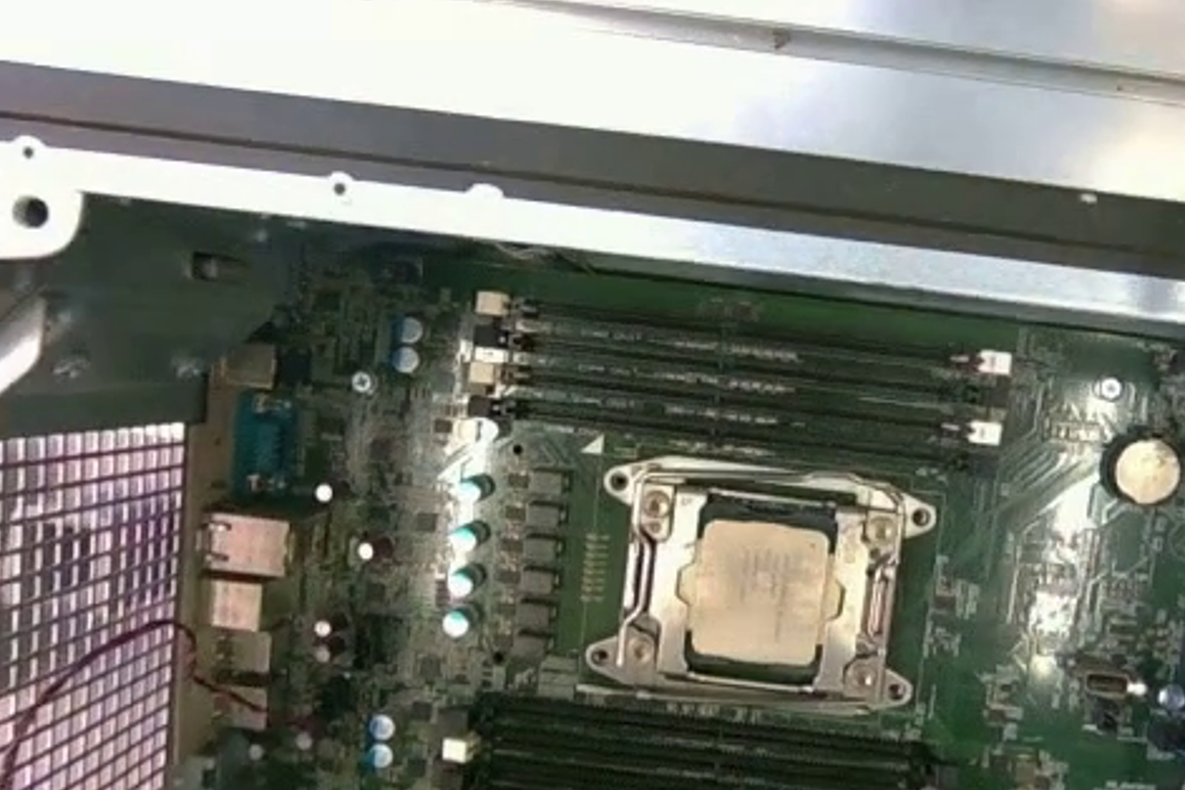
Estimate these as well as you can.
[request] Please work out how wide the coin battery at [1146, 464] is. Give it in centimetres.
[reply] about 2.4 cm
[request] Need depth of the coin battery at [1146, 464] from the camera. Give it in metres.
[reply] about 0.305 m
